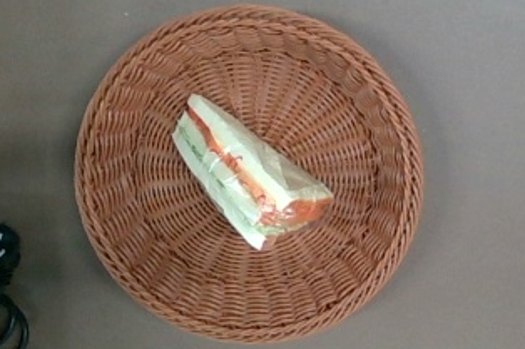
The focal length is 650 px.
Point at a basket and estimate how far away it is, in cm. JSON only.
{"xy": [126, 234], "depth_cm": 58.0}
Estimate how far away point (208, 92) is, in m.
0.58
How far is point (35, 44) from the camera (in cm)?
57.7
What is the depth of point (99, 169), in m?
0.56
